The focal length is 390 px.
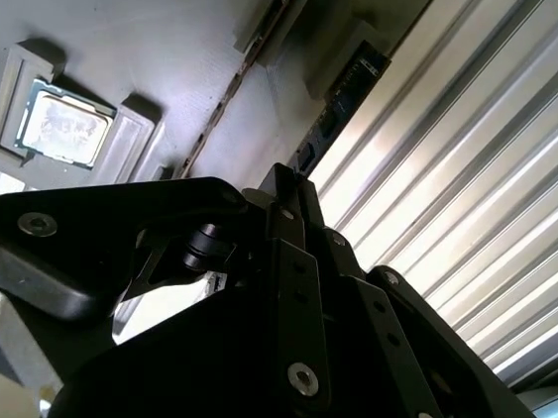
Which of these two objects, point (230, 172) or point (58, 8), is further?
point (230, 172)

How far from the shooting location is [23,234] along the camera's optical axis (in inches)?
2.69

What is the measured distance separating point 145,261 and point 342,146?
5.28 inches

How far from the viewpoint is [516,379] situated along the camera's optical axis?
303mm

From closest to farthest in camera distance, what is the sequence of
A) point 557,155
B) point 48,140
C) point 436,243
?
point 48,140
point 557,155
point 436,243

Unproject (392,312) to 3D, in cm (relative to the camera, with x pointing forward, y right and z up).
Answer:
(9.2, 2.7, -2.4)

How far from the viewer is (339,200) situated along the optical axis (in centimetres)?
21.8

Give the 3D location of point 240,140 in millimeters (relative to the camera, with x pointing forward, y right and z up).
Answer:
(192, -19, 34)

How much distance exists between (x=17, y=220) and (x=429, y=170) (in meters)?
0.190

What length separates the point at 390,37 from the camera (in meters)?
0.170

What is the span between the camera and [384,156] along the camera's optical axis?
0.205 m

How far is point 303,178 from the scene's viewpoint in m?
0.153

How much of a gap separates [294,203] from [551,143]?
0.509ft

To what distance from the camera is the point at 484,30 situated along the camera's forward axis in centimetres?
17.4

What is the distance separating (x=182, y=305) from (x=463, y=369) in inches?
7.98

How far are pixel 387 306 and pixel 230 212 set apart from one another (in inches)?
1.84

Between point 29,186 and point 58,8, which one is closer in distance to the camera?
point 58,8

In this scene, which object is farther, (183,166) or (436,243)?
(436,243)

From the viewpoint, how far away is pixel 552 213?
225 mm

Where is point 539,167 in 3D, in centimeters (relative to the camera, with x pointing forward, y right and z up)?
(20.9, 13.8, 2.2)

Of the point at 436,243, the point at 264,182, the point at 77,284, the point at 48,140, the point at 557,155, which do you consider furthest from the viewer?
the point at 436,243

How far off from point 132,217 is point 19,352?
0.033 metres

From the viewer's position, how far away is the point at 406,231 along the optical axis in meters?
0.230
